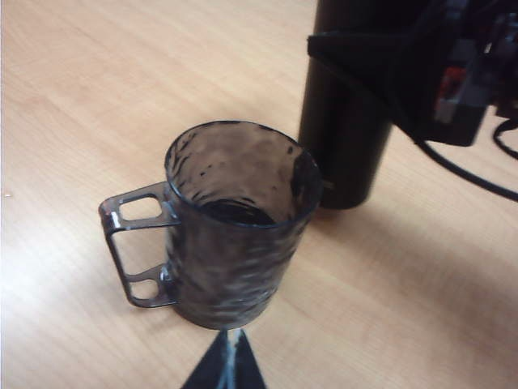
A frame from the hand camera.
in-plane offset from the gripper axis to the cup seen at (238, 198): 1.0 centimetres left, 3.6 centimetres down
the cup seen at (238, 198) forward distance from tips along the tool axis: 14.0 centimetres
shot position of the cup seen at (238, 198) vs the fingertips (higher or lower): higher
